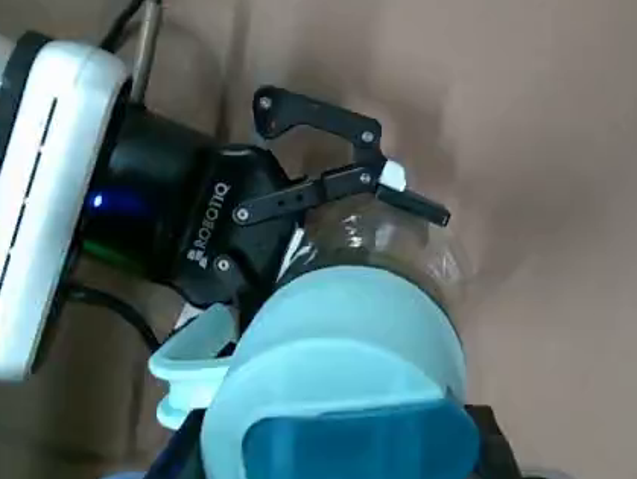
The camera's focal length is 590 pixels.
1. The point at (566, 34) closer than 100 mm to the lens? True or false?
False.
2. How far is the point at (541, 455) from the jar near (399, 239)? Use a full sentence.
The actual distance between the point at (541, 455) and the jar near (399, 239) is close to 171 mm.
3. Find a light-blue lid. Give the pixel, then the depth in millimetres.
(342, 435), 125 mm
